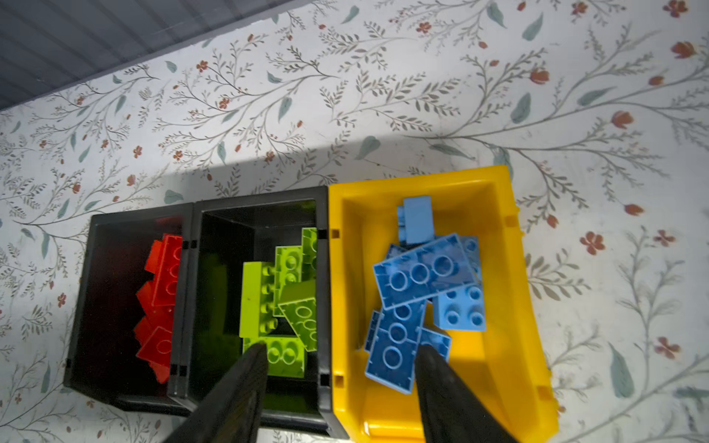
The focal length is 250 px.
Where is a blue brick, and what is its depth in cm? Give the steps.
Position in the image: (432, 268)
Opposite edges: (377, 287), (467, 257)
Size in the image = √((467 − 377)² + (287 − 257)²) = 95 px
Real size ≈ 6.4 cm
Depth = focal length × real size ÷ size in the image = 250 × 6.4 ÷ 95 = 16.8 cm
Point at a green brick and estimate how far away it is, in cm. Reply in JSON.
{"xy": [286, 351], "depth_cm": 23.5}
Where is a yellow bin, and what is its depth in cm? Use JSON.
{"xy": [498, 363], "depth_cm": 17.8}
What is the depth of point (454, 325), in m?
0.173
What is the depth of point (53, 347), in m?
0.318
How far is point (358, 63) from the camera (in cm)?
29.4
